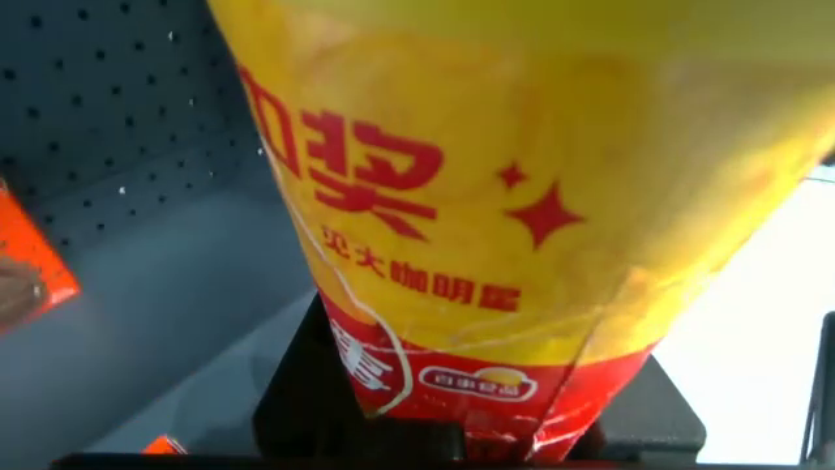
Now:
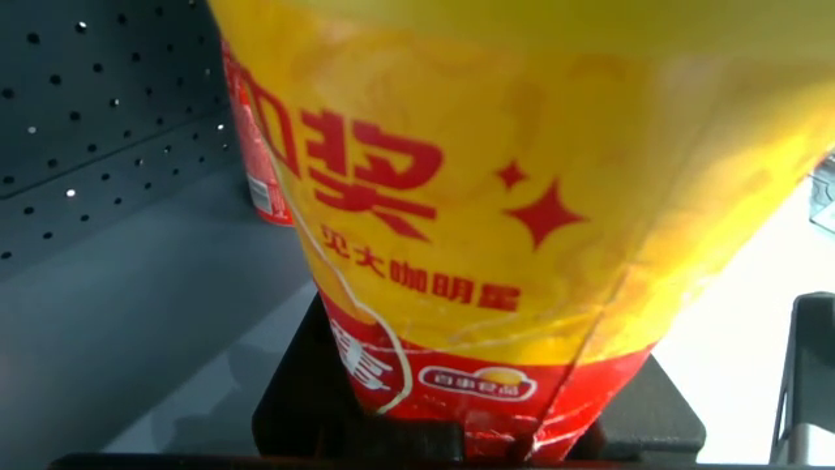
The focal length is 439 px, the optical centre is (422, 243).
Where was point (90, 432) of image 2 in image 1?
[162, 375]
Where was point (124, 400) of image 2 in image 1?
[189, 352]
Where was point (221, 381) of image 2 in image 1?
[269, 343]
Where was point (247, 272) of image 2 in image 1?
[294, 253]
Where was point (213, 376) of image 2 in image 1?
[263, 339]
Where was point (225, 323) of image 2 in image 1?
[274, 295]
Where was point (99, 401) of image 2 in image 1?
[169, 351]
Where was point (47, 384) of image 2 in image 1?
[128, 334]
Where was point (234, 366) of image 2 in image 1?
[281, 331]
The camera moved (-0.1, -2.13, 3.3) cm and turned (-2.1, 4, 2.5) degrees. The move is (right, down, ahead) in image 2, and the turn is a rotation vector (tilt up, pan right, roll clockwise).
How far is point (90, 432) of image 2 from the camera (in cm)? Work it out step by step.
In image 1: (162, 375)
Lens distortion: small
Without the rotation = (162, 375) rotated by (2.1, -4, -2.5) degrees = (128, 375)
Parallax in y = 375 − 432 = -57 px
Pixels from centre = 375 − 243 = 132 px
Depth = (focal length × move down − pixels from centre × move ahead) / parallax = (439 × (-2.13) − 132 × 3.3) / (-57) = (-935.07 − 435.6) / (-57) = -1370.67 / (-57) = 24.0 cm
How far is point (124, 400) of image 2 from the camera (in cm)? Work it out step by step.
In image 1: (189, 352)
Lens distortion: small
Without the rotation = (189, 352) rotated by (2.1, -4, -2.5) degrees = (155, 350)
Parallax in y = 350 − 400 = -50 px
Pixels from centre = 350 − 243 = 107 px
Depth = (focal length × move down − pixels from centre × move ahead) / parallax = (439 × (-2.13) − 107 × 3.3) / (-50) = (-935.07 − 353.1) / (-50) = -1288.17 / (-50) = 25.8 cm
